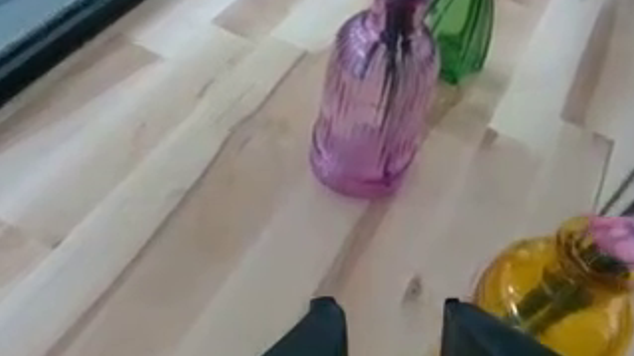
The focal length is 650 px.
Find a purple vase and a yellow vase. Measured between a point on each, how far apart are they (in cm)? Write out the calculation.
Purple vase: at (384, 58), depth ≈ 33.0 cm
Yellow vase: at (557, 289), depth ≈ 24.6 cm
Offset across the image ≈ 12.4 cm
Depth offset = 33.0 − 24.6 = 8.4 cm
Distance = √(offset across the image² + depth offset²) = √(12.4² + 8.4²) = 15.0 cm
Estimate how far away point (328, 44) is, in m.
0.48
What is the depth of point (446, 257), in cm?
37.9
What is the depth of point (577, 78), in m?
0.51
